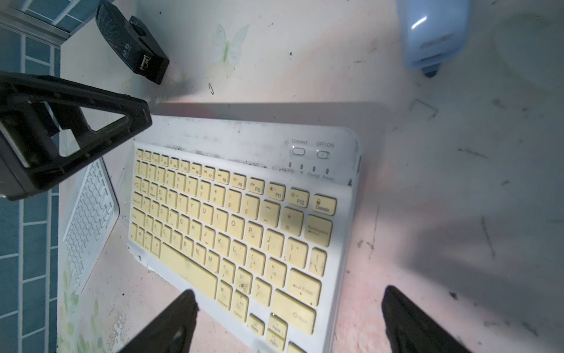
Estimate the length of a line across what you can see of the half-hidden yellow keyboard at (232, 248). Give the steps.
Actual size ≈ 12.1 cm
Edge pixels: (218, 320), (249, 165)
Apparent size = √((249 - 218)² + (320 - 165)²) = 158 px
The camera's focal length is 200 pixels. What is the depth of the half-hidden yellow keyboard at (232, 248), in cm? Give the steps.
Depth = focal length × actual size / apparent size = 200 × 12.1 / 158 = 15.3 cm
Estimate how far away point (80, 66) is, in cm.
38.3
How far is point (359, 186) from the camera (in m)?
0.121
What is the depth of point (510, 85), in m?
0.089
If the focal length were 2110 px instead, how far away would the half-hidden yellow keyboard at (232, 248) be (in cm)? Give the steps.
Depth = focal length × actual size / apparent size = 2110 × 12.1 / 158 = 161.6 cm
